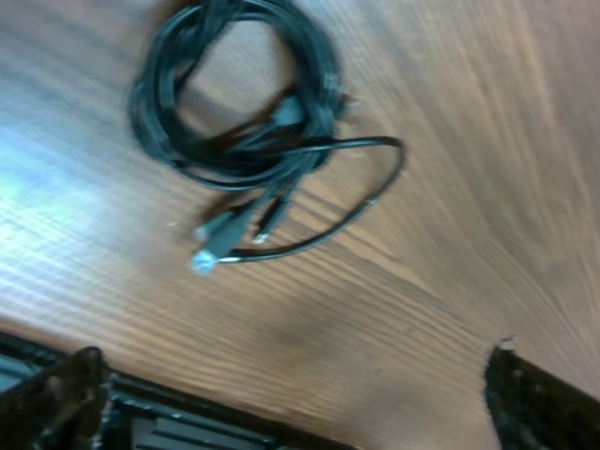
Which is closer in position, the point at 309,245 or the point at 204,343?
the point at 309,245

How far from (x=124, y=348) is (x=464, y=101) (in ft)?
0.967

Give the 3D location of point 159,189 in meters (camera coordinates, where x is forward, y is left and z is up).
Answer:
(0.237, 0.082, 0.021)

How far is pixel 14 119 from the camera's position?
0.637ft

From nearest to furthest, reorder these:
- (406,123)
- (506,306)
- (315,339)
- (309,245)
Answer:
(406,123)
(309,245)
(315,339)
(506,306)

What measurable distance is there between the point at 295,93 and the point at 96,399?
18.3 centimetres

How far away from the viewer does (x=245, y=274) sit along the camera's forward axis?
0.293 m

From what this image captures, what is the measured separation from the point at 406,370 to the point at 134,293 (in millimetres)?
303

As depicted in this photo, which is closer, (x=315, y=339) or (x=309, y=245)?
(x=309, y=245)

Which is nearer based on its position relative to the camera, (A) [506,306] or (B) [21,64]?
(B) [21,64]

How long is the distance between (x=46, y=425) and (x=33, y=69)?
0.570 ft

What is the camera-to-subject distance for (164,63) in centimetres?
19.2

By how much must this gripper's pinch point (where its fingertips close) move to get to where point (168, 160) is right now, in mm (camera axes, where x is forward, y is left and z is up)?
(128, 72, 69)

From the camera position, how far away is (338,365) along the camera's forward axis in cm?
39.2

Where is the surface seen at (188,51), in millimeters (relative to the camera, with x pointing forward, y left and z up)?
(195, 54, 84)

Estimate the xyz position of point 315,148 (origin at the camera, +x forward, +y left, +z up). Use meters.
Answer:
(0.232, -0.009, 0.044)

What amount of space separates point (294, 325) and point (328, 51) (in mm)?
216

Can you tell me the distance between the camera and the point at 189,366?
0.327 meters

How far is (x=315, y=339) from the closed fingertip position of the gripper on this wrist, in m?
0.272

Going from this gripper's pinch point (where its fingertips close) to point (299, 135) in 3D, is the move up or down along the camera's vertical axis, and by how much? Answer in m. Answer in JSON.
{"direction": "up", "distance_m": 0.085}

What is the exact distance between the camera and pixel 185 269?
274 millimetres

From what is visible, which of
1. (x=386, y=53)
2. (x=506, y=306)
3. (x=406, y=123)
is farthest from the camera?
(x=506, y=306)

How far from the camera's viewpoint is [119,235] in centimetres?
24.5

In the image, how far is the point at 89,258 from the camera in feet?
0.810

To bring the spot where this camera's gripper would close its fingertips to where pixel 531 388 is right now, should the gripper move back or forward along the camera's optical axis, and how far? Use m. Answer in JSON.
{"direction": "back", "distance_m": 0.019}

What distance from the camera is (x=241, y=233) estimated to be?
26.0 cm

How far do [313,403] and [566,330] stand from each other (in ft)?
1.117
